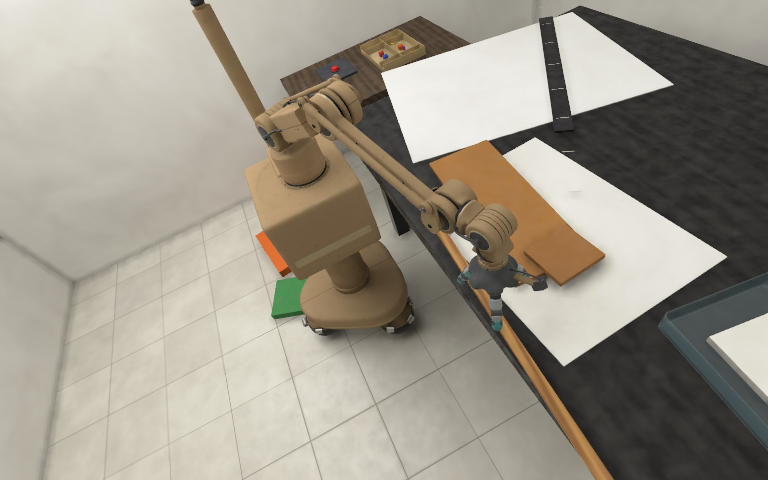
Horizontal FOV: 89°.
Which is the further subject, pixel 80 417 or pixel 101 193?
pixel 101 193

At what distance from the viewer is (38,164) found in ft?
6.82

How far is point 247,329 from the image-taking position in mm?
2037

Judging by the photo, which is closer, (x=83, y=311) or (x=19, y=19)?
(x=19, y=19)

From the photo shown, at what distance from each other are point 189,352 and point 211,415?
39.8 centimetres

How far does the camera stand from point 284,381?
1802mm

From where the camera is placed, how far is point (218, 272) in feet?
7.72

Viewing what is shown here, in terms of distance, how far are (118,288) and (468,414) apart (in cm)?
224.0

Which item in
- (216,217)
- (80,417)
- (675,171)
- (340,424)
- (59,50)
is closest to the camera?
(675,171)

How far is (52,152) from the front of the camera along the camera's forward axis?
6.790ft

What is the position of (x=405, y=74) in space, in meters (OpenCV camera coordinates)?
(0.099, -0.762, 1.814)

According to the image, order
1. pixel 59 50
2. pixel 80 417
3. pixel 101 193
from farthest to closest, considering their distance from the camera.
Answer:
1. pixel 101 193
2. pixel 80 417
3. pixel 59 50

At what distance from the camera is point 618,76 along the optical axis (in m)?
1.43

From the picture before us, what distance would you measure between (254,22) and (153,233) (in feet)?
4.87

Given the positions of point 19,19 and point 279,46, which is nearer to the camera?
point 19,19

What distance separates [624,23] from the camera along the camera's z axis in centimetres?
165.8

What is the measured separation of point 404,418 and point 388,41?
190.2 cm

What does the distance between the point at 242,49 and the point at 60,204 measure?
136.8 centimetres

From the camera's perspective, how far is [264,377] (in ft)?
6.03

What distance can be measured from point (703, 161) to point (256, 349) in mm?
1904

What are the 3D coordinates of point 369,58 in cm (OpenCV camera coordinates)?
(-7.8, -97.8, 212.2)

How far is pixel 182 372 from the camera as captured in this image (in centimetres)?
196.4

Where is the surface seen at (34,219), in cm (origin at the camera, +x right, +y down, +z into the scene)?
(-199.2, -11.7, 224.4)
